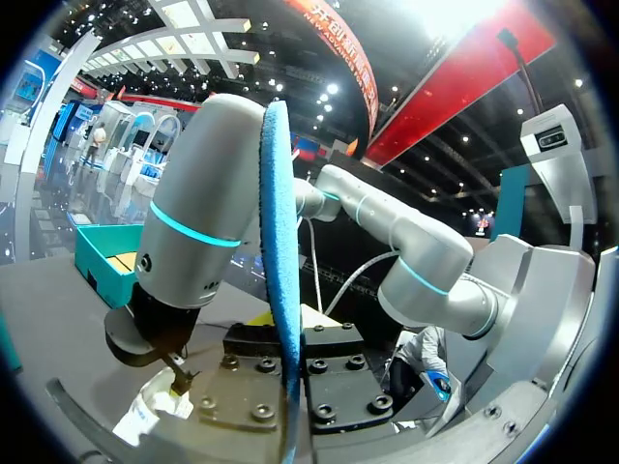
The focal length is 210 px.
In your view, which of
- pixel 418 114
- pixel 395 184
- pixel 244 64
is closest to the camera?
pixel 395 184

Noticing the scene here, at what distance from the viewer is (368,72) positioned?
322.9 cm

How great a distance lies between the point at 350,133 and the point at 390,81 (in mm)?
2591

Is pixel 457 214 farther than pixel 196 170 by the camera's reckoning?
Yes

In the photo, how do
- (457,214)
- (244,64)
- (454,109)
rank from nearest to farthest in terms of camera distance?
(454,109) < (244,64) < (457,214)

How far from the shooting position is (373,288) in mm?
2407

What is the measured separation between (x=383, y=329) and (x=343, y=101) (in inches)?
211.84

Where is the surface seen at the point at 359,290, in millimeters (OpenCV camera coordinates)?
(703, 734, 2403)

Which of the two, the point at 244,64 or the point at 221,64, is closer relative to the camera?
the point at 221,64

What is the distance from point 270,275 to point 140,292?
0.597 feet

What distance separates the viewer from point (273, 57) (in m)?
3.827

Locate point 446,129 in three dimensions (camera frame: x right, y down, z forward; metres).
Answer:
(3.662, -2.609, 3.774)

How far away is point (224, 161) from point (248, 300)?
2.956 feet

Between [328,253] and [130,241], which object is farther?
[328,253]

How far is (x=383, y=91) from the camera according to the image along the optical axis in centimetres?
384.4

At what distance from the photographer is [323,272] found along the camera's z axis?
2.394 m

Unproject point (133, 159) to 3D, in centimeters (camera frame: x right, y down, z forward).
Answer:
(-421.8, -178.7, 358.5)

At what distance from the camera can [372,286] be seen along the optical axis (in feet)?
7.904

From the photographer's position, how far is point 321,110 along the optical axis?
215.00 inches

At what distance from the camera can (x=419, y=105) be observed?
10.446ft

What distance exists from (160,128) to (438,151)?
767.8cm

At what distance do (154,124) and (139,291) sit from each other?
5.984 metres

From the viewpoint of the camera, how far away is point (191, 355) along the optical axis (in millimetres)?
422
